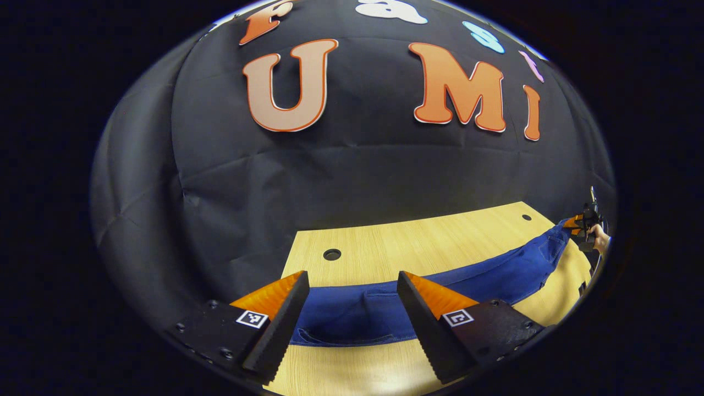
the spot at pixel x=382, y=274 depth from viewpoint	460 mm
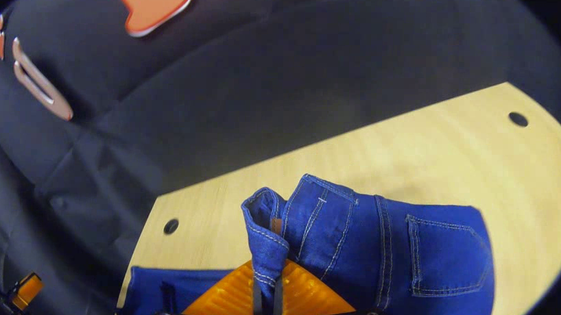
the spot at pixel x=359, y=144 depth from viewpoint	370 mm
